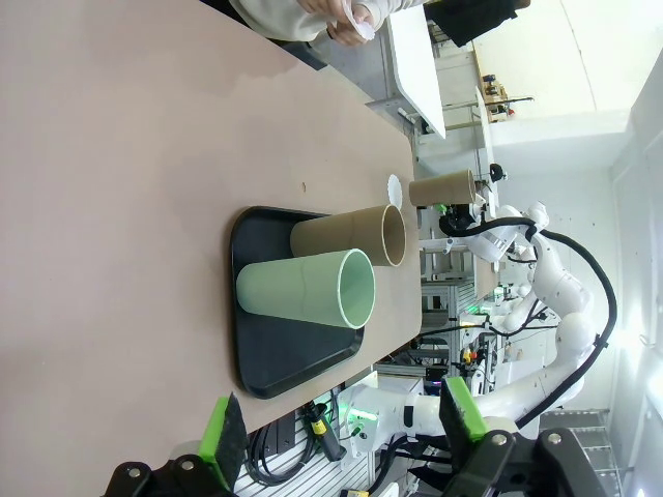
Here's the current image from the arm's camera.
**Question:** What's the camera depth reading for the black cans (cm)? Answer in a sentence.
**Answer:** I don't see the black cans anywhere in the frame.

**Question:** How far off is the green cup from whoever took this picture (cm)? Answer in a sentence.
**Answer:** The depth is 39.6 cm.

